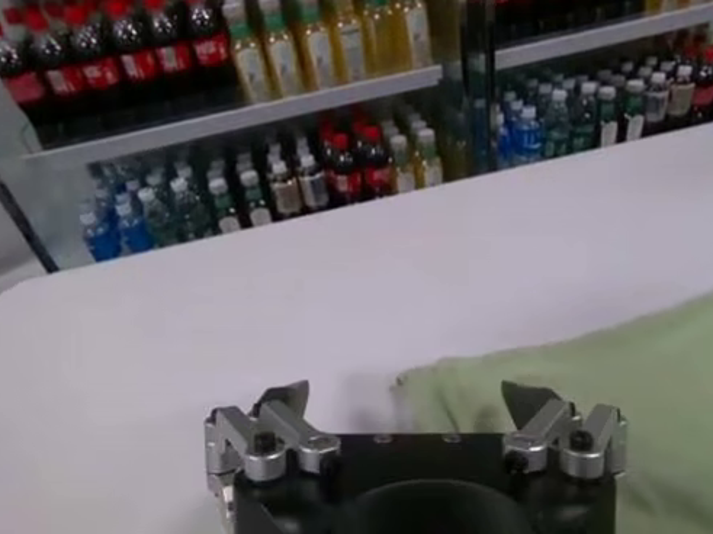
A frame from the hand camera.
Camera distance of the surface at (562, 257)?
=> I'd estimate 311 mm.
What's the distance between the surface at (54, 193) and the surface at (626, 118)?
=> I'd say 1397 mm.
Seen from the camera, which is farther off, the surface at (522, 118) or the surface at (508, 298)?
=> The surface at (522, 118) is the farther one.
